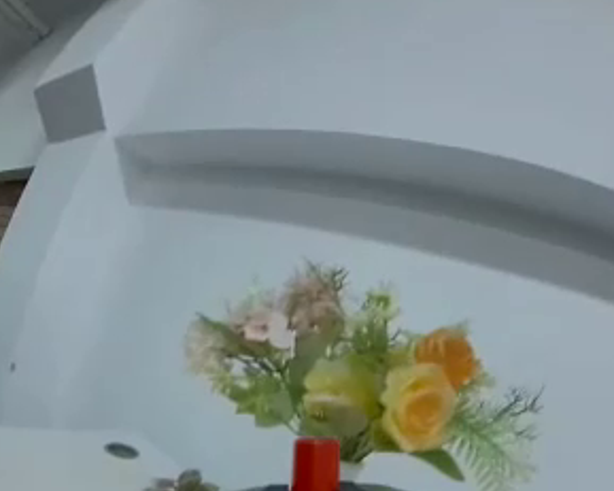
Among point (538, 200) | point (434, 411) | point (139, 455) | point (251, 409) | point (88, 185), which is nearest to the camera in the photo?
point (434, 411)

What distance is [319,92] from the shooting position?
0.75m

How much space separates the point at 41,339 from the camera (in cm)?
75.5

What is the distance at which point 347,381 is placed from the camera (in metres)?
0.20

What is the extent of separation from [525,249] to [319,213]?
475mm

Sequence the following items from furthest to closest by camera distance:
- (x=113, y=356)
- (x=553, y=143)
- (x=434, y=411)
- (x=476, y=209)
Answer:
1. (x=113, y=356)
2. (x=476, y=209)
3. (x=553, y=143)
4. (x=434, y=411)

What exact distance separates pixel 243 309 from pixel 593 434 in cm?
69.1

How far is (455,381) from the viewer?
0.498 feet

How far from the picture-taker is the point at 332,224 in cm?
77.6

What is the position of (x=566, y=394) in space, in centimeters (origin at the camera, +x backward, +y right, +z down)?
(-46.9, 50.5, 25.5)

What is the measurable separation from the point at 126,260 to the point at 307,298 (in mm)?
869

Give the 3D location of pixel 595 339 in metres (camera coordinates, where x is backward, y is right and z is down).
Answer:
(-0.499, 0.585, 0.151)

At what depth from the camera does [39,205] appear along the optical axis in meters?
0.92

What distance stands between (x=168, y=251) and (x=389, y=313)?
0.79 meters

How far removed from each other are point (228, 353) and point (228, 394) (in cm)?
3.4

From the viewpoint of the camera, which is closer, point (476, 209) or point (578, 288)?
point (578, 288)

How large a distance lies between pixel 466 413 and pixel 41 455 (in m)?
0.57

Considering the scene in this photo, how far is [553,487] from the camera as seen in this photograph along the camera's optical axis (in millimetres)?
393

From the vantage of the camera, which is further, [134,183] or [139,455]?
[134,183]

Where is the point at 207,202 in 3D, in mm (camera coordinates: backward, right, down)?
(-925, -285, -128)

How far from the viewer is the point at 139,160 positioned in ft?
3.44

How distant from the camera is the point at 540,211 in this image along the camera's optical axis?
628mm

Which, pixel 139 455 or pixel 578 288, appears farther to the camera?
pixel 578 288
